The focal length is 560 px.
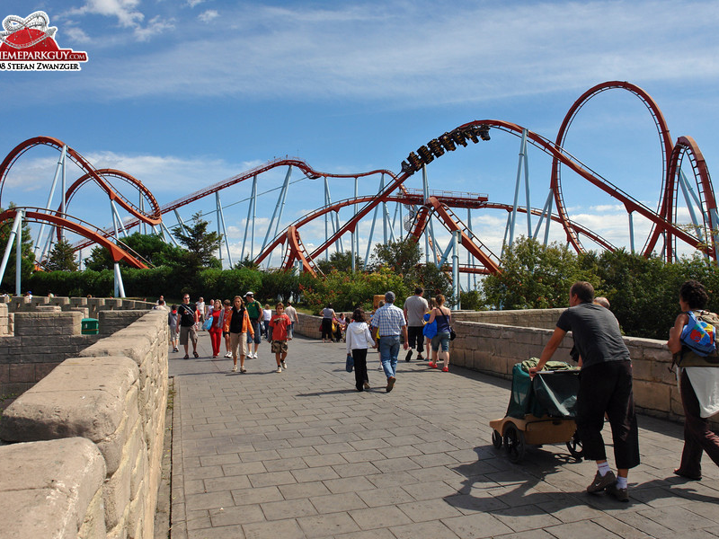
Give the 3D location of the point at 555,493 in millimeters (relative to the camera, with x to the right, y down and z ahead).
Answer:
(1525, 1742, 4344)

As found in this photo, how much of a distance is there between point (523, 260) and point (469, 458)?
18745 millimetres

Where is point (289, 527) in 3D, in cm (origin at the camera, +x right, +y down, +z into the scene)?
(-47, 174, 377)

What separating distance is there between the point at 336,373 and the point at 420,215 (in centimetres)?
2770

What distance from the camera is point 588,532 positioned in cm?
364

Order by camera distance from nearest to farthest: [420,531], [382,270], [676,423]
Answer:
[420,531]
[676,423]
[382,270]

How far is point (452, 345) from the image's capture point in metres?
11.7

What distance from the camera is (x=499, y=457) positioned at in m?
5.26

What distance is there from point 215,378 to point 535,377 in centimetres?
733

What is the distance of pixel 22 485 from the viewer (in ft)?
4.36

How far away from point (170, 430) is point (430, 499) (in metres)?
3.67

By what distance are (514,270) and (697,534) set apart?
64.8 ft

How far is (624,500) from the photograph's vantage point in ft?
13.5

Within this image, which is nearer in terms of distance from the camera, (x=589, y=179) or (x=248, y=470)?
(x=248, y=470)

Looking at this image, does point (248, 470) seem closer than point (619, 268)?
Yes

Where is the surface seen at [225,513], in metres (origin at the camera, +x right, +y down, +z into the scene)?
(-0.97, 1.77, 4.06)

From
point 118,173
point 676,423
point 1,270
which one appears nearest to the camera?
point 676,423

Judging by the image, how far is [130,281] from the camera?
46.8 metres

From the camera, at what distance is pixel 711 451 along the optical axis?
4.20m

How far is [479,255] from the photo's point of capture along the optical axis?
2991 centimetres

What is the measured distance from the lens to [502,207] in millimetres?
42916

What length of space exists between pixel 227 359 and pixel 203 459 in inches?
351

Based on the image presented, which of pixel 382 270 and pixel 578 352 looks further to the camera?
pixel 382 270
